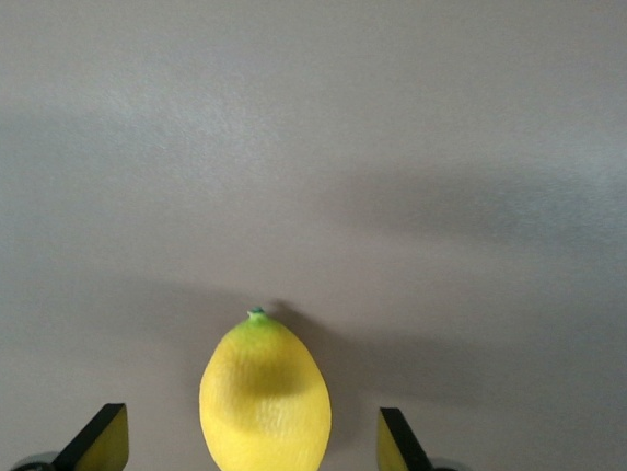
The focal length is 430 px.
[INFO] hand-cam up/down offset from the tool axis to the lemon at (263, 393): up 0.5cm
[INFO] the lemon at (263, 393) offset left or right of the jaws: right 0.3cm
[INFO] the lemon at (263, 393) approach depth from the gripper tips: 2.3cm
